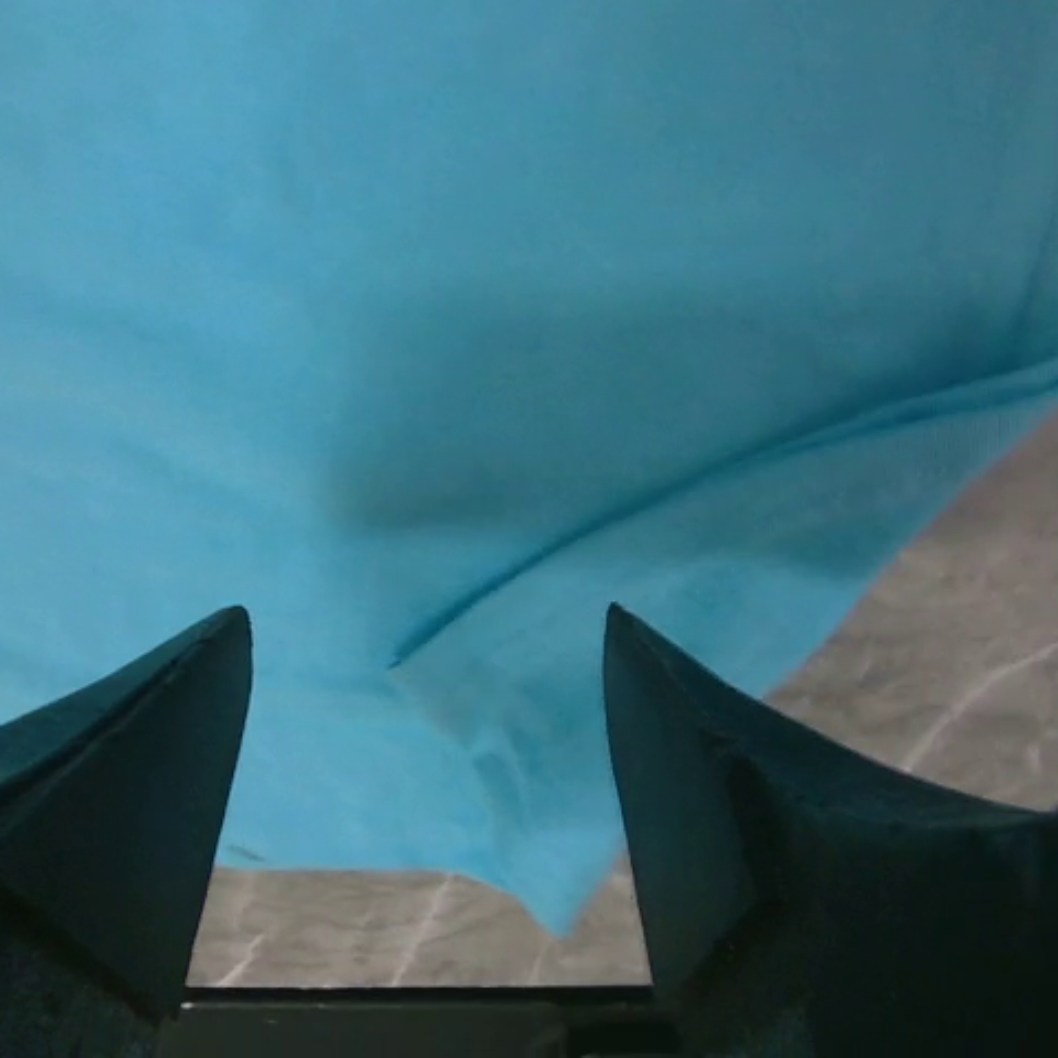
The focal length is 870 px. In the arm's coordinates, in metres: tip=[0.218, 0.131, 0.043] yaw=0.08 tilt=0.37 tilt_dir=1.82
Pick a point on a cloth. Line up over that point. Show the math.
Cloth: pixel (424, 331)
Spot straight below the gripper: (440, 537)
Gap right in the image ≈ -0.003 m
Gap up in the image ≈ 0.043 m
Image right, in the arm's axes = (cos(yaw), sin(yaw)) = (cos(0.08), sin(0.08)) = (0.997, 0.080)
Image up, in the arm's axes = (-sin(yaw), cos(yaw)) = (-0.080, 0.997)
Move = gap right × image right + gap up × image up = -0.003 × (0.997, 0.080) + 0.043 × (-0.080, 0.997) = (-0.006, 0.043) m
New position = tip + move = (0.218, 0.131) + (-0.006, 0.043) = (0.212, 0.174) m
Length of the move = √((-0.006)² + 0.043²) = 0.043 m
Lined up before the move (within 0.02 m)? 0.043 ≥ 0.02, so no
